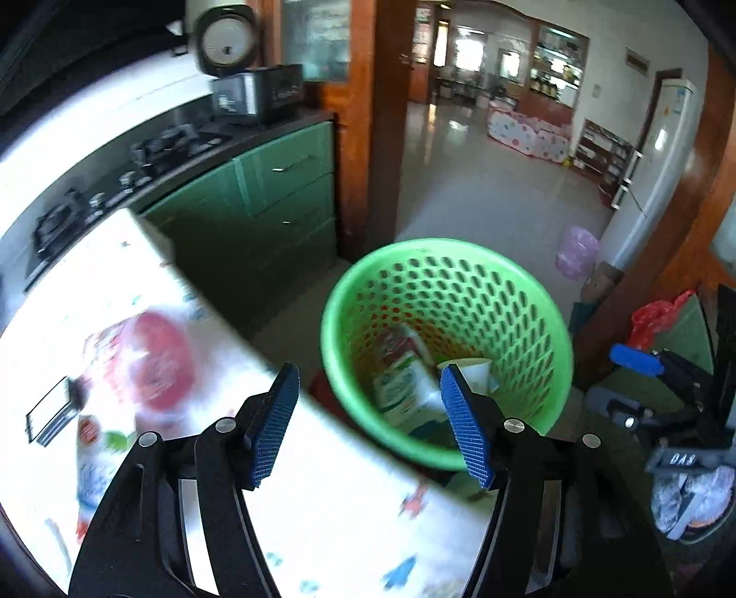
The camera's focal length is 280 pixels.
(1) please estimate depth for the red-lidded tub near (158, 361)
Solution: About 18 cm.
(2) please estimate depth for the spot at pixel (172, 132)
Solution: About 63 cm.
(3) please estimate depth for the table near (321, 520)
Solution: About 15 cm.
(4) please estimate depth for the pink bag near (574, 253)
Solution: About 136 cm.
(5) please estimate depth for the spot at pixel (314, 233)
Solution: About 113 cm.
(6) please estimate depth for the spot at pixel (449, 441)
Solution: About 28 cm.
